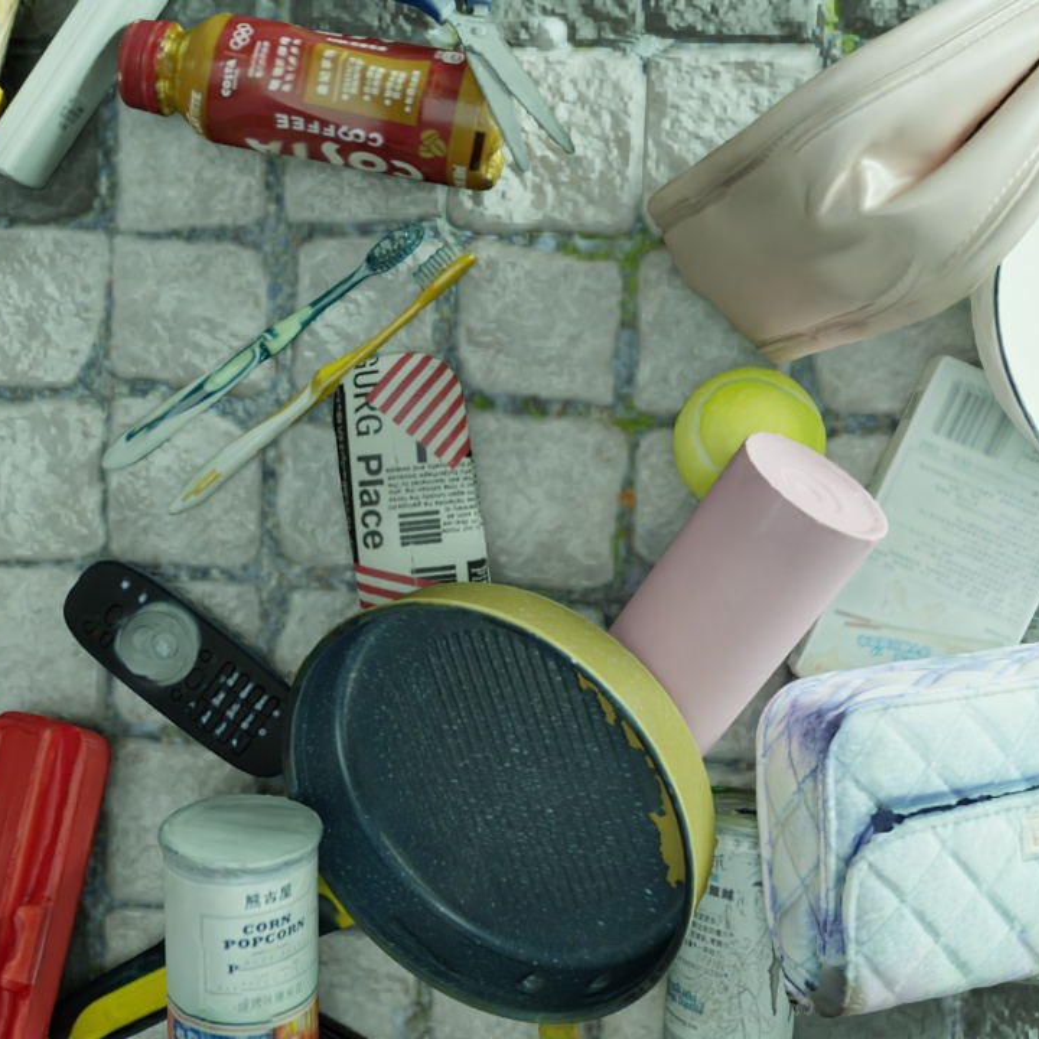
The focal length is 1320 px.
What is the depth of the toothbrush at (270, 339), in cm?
62.6
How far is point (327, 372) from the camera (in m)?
0.62
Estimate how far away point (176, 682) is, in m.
0.63
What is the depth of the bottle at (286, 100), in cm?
59.5
